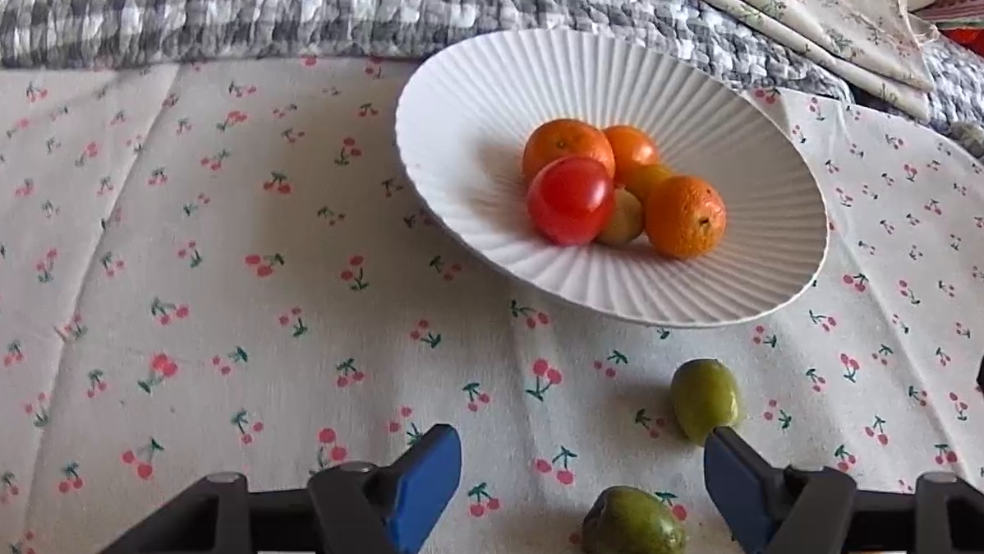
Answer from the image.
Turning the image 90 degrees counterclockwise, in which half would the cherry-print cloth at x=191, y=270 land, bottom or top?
bottom
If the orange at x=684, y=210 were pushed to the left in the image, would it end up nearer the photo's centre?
yes
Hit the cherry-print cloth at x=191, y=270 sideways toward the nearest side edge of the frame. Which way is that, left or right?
left
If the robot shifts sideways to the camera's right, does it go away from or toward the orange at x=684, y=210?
toward
